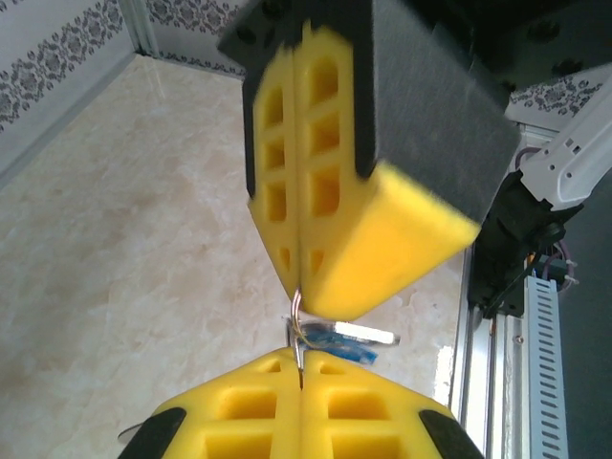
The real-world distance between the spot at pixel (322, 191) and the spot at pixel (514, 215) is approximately 44.2 centimeters.
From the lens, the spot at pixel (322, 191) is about 8.4 centimeters away.
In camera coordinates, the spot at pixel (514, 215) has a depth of 44.7 centimeters.
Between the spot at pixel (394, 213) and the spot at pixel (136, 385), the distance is 45.2 centimeters.
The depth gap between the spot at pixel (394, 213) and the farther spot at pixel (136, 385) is 35.9 centimeters.
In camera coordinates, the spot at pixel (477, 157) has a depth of 8.4 centimeters.
